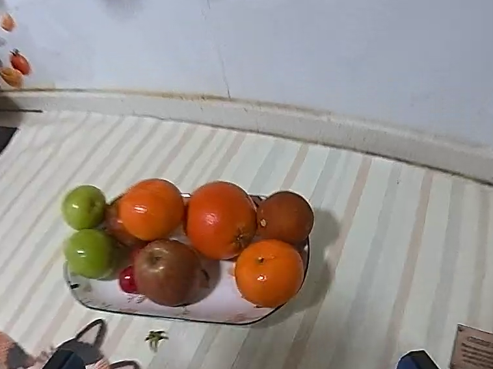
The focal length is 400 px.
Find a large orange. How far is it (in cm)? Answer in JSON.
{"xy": [222, 213], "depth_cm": 37.1}
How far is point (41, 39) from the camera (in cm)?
55.5
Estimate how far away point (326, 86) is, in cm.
45.0
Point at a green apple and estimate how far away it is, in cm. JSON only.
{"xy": [84, 204], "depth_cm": 41.1}
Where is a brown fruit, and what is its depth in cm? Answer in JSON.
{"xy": [283, 216], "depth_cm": 36.2}
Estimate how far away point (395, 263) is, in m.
0.394
